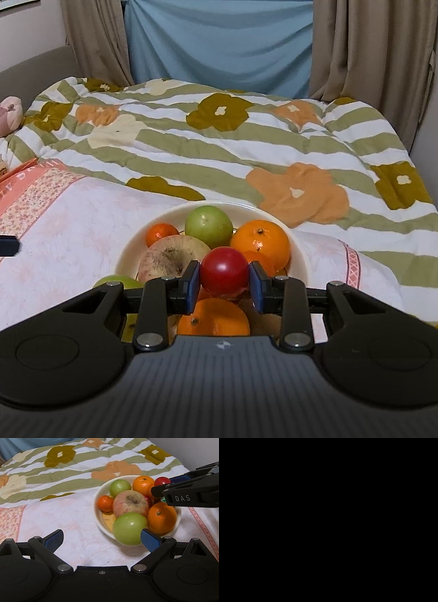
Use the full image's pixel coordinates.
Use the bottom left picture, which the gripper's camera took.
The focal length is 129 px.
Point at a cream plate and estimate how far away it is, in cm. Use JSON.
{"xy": [98, 518], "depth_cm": 26.3}
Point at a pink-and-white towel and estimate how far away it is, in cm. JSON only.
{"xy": [62, 518], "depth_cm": 30.8}
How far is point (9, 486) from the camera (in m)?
0.76
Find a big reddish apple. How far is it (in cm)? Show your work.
Location: (130, 502)
Edge pixels: (112, 504), (148, 503)
Size in pixels = √((148 - 112)² + (504 - 503)²) = 36 px
True size ≈ 6.8 cm
Depth = focal length × true size / size in pixels = 129 × 6.8 / 36 = 24.4 cm
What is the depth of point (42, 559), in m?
0.07
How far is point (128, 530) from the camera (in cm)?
18.3
